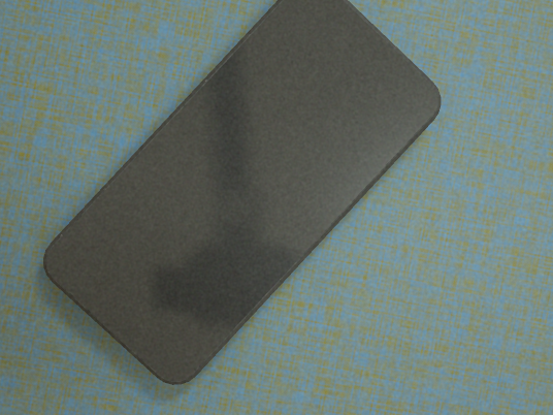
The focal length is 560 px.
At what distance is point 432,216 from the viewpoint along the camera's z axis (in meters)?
0.22

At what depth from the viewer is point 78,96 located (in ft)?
0.70

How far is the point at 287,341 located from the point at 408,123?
96mm

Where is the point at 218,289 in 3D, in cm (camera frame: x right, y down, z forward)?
(-2.2, 3.1, 21.0)

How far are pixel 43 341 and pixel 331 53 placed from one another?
0.16m

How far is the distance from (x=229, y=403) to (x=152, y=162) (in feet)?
0.32

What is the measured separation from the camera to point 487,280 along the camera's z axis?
224mm

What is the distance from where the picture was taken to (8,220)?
0.700ft

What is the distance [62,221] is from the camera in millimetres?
214

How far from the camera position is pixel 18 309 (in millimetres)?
213

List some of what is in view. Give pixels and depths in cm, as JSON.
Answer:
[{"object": "phone", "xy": [242, 181], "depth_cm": 21.0}]

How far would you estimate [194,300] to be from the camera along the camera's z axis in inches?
8.24

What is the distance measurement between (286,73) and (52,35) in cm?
9.1

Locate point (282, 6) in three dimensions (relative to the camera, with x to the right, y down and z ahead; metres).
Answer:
(0.002, -0.075, 0.211)

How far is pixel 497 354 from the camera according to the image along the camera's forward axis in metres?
0.22
